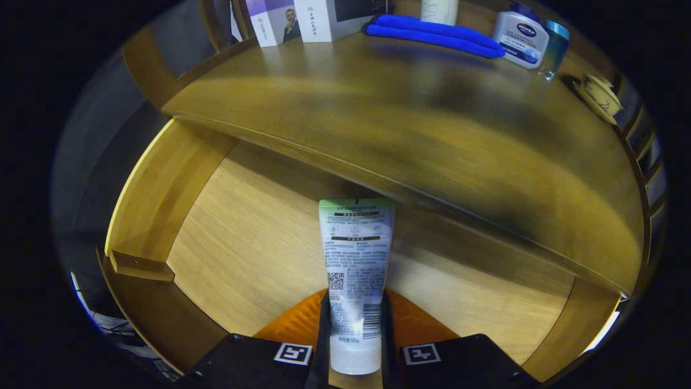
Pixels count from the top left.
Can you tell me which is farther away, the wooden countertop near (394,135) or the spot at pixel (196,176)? spot at pixel (196,176)
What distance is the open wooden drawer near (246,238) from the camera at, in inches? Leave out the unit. 7.6
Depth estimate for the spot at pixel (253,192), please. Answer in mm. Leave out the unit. 217
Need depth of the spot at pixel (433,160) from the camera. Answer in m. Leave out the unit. 0.081
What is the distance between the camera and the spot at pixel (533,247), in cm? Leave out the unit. 6.0
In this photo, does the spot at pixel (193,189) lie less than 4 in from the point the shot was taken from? No.
